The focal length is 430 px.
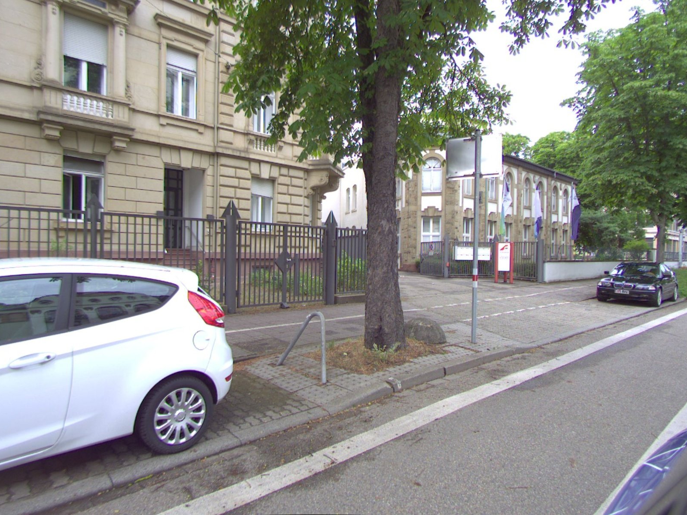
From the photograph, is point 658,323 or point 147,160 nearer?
point 658,323

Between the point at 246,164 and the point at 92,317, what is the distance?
12.7 meters

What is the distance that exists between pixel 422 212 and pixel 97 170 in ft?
61.1

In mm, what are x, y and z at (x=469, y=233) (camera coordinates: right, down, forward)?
(7963, -1492, 27750)

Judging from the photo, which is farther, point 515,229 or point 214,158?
point 515,229

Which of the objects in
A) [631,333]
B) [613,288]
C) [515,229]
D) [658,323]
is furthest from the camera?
[515,229]

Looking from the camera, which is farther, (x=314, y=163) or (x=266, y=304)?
(x=314, y=163)

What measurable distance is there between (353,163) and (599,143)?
662 inches

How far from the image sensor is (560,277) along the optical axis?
21.6 m

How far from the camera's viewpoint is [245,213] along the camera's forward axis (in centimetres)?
1573

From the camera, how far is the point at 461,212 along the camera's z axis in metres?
26.6

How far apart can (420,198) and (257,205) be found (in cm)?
1289

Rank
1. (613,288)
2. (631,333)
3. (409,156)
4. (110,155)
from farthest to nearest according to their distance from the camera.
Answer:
1. (613,288)
2. (110,155)
3. (631,333)
4. (409,156)

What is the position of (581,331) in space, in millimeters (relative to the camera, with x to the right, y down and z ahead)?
(4877, 1464, 9142)

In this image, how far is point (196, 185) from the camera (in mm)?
15564

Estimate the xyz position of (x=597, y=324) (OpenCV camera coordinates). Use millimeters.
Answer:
(5699, 1445, 10061)

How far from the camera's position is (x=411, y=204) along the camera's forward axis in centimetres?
2657

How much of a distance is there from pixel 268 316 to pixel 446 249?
15054mm

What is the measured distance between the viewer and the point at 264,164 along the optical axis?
16204 millimetres

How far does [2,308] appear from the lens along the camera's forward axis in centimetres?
347

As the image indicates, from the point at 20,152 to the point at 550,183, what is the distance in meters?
35.8

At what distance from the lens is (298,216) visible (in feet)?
57.4

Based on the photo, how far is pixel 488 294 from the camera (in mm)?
15010
